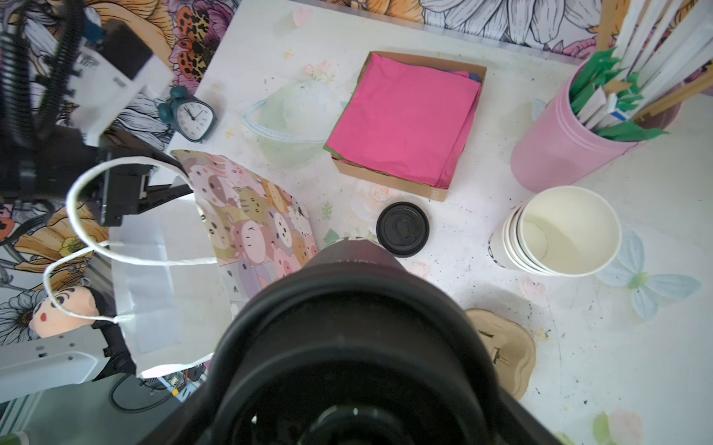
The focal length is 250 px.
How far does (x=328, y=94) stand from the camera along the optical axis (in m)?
0.53

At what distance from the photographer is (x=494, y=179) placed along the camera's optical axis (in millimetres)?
431

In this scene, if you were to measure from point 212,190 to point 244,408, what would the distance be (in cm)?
24.7

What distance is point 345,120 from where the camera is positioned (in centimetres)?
44.9

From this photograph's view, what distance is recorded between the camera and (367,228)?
0.46 metres

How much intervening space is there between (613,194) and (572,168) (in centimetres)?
13.5

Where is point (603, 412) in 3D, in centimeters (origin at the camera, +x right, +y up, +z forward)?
(36.1, -23.8, 35.3)

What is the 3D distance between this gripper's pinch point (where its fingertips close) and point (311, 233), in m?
0.36

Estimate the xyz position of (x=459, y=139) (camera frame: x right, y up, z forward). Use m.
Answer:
(0.184, 0.144, 0.417)

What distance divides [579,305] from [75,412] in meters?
1.01

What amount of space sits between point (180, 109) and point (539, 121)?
2.111 ft

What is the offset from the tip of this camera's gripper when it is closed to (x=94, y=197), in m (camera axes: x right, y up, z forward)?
(-0.217, 0.078, 0.116)

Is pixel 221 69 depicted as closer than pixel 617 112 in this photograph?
No

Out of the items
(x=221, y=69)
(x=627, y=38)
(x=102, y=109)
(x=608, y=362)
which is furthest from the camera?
(x=221, y=69)

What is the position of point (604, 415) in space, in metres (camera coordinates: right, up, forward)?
(0.362, -0.241, 0.353)

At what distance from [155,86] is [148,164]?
0.208ft

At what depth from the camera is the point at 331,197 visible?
0.49m

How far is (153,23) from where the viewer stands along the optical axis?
1.744ft

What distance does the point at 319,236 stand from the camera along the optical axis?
0.48 meters

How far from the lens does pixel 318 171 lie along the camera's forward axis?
0.50 m

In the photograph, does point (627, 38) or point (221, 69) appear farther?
point (221, 69)

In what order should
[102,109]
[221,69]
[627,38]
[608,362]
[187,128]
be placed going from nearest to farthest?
[102,109] < [627,38] < [608,362] < [187,128] < [221,69]

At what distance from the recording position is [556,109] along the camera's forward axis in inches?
11.47

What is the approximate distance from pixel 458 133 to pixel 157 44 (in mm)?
664

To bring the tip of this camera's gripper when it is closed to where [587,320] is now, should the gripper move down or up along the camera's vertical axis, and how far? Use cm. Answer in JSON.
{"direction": "down", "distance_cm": 7.2}

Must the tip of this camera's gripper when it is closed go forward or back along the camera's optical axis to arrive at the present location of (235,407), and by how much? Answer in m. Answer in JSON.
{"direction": "back", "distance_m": 0.035}

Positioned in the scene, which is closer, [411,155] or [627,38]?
[627,38]
